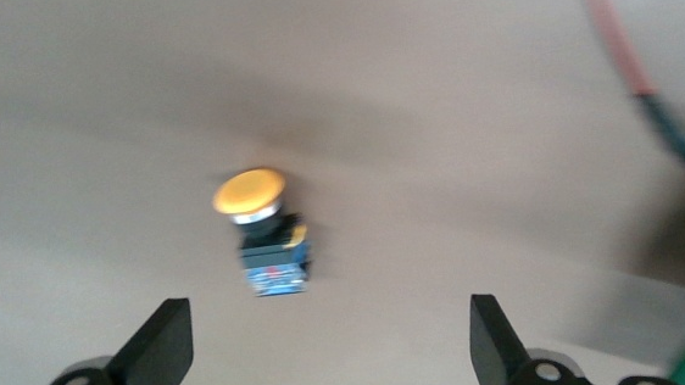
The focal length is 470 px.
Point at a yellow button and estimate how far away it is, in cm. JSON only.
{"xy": [252, 190], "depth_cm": 27.8}
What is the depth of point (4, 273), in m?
0.35
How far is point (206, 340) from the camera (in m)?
0.37
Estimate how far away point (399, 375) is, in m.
0.36
